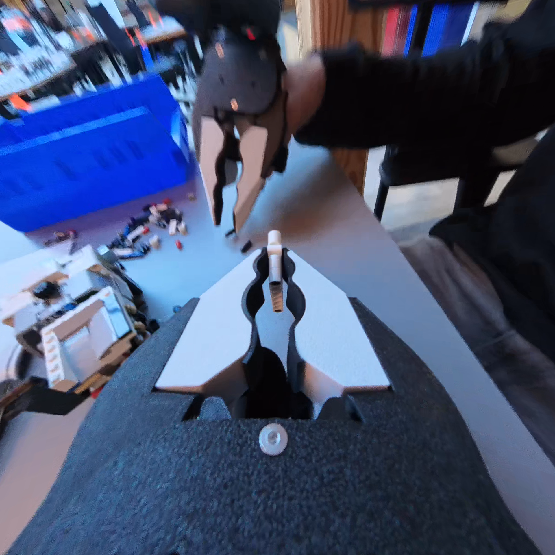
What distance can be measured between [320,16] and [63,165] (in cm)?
61.0

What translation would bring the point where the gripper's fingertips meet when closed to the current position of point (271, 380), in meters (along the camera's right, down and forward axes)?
(-0.004, 0.089, 0.017)

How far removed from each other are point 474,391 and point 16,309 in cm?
31.5

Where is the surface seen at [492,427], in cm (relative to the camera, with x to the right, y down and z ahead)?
(12.4, 8.6, 13.5)

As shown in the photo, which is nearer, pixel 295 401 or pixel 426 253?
pixel 295 401

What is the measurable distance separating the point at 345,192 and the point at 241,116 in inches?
5.68

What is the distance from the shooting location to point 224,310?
8.9cm

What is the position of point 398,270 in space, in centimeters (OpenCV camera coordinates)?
(10.8, -0.6, 20.8)

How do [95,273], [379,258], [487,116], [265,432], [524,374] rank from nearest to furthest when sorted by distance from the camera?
[265,432]
[95,273]
[379,258]
[524,374]
[487,116]

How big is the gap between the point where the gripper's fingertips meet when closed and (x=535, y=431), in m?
0.30

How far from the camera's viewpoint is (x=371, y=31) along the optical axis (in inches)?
21.52

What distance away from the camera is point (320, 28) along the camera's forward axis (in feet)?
1.74

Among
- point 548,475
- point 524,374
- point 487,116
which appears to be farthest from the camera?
point 487,116

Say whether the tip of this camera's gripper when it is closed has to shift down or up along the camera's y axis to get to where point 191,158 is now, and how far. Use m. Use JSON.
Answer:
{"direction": "up", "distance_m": 0.199}

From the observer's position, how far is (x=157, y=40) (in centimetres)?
202.4

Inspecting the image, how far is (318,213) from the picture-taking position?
0.27 metres

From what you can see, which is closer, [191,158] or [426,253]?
[426,253]

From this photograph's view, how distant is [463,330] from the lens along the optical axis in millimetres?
294

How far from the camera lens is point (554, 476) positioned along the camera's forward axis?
11.9 cm

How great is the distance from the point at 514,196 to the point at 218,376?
1.140 feet

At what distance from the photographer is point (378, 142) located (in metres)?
0.31

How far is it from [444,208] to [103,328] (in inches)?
59.52

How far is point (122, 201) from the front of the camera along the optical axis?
365 millimetres

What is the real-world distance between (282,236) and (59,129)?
0.49 meters

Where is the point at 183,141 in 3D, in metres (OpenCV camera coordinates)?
(-0.147, -0.213, 0.365)

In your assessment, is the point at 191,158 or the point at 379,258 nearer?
the point at 379,258

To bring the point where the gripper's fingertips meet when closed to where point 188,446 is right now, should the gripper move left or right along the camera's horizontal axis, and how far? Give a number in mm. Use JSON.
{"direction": "left", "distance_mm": 19}
